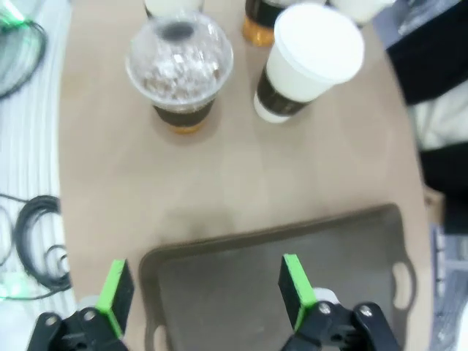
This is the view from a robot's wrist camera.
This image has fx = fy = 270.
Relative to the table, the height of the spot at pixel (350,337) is 0.26 m.
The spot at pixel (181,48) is 0.17 m above the table.
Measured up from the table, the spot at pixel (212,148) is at 0.00 m.
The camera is 0.34 m above the table.
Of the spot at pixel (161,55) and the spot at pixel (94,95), the spot at pixel (161,55) is higher.
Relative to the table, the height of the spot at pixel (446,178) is 0.03 m.
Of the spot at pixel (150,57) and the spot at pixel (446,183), the spot at pixel (446,183) is lower.
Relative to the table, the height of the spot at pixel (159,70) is 0.16 m.
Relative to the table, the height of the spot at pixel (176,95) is 0.16 m.
